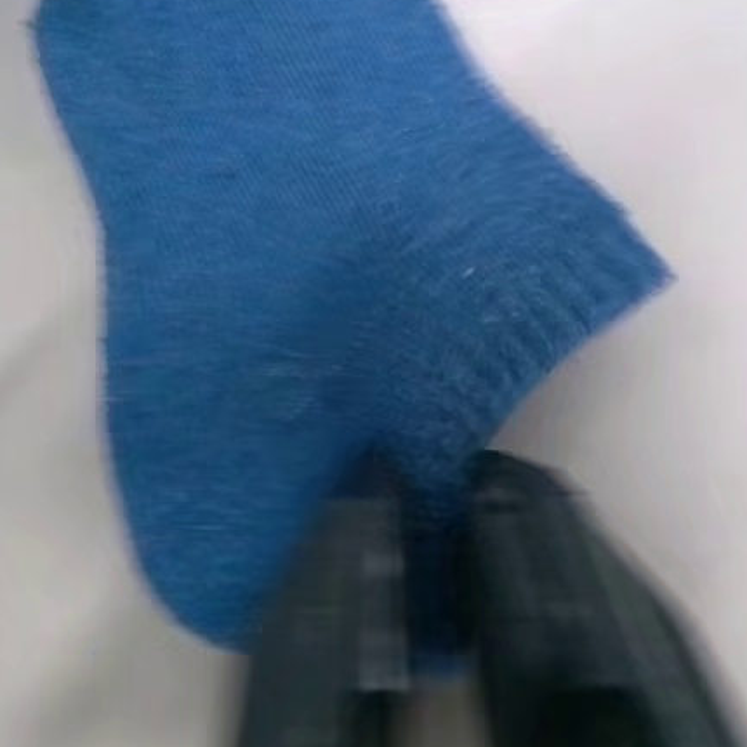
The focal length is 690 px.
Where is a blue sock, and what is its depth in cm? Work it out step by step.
Pixel: (351, 252)
Endpoints: (106, 321), (607, 321)
Apparent span = 607 - 106 = 501 px
True span ≈ 7.4 cm
Depth = focal length · true span / apparent span = 690 · 7.4 / 501 = 10.2 cm
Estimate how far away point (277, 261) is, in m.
0.10
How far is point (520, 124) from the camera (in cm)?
10.5
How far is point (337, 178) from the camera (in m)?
0.11
